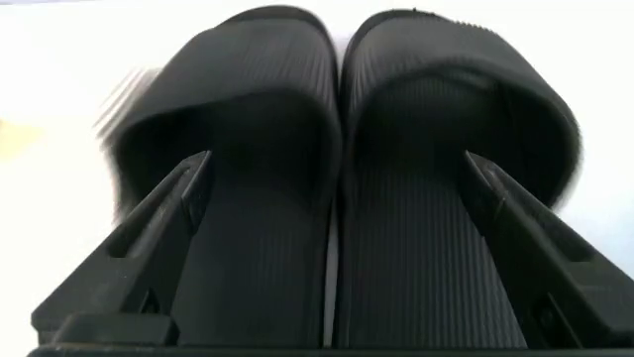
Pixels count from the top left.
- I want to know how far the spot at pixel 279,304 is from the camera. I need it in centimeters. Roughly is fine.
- 17 cm
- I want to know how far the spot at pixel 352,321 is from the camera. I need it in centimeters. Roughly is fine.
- 16 cm
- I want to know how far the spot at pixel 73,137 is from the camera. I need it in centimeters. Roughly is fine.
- 24 cm
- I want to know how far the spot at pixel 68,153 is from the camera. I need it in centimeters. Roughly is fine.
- 24 cm
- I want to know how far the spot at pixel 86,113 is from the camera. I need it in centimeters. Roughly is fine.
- 25 cm
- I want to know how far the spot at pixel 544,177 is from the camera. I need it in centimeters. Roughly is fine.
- 16 cm
